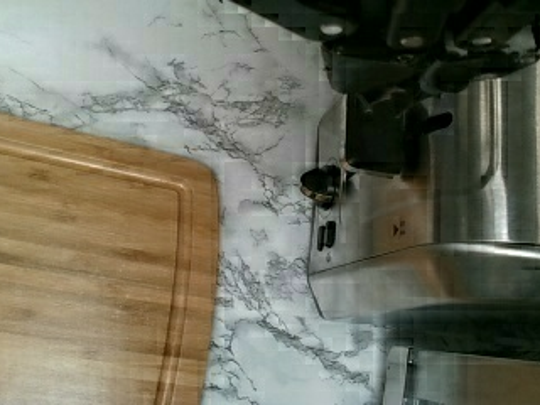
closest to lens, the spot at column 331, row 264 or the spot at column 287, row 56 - The spot at column 331, row 264.
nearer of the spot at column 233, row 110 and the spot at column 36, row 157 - The spot at column 36, row 157.
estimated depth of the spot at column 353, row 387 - 354 mm.
